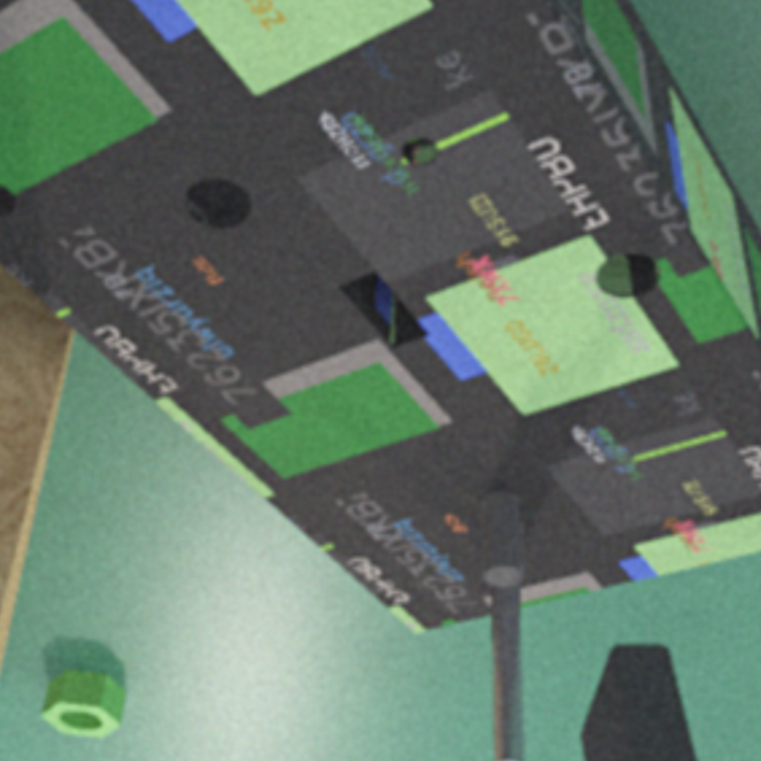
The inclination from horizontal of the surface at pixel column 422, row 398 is 0 deg.
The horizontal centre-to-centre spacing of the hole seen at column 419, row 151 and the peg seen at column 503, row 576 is 0.08 m.
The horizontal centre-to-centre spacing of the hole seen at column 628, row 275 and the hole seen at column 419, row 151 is 0.04 m.
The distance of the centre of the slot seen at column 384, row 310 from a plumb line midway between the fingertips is 0.03 m.
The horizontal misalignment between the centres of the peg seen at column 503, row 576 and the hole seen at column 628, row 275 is 0.06 m.
